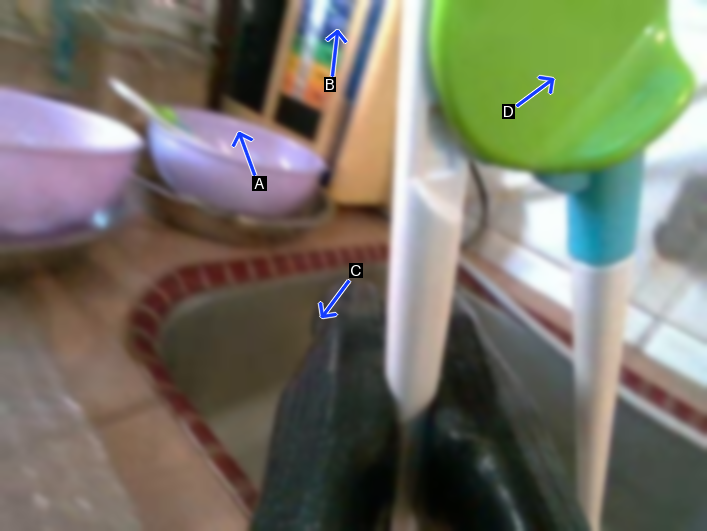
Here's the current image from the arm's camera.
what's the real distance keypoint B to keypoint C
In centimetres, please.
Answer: Best guess: 39.3 cm.
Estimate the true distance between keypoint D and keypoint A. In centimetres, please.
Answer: Around 39.1 cm, point to point.
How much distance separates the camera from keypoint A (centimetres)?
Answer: Its depth is about 40.7 cm.
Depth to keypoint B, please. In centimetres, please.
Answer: Keypoint B sits about 40.5 cm away.
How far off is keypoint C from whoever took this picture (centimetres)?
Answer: Approximately 7.8 cm.
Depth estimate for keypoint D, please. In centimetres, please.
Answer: Keypoint D sits about 5.0 cm away.
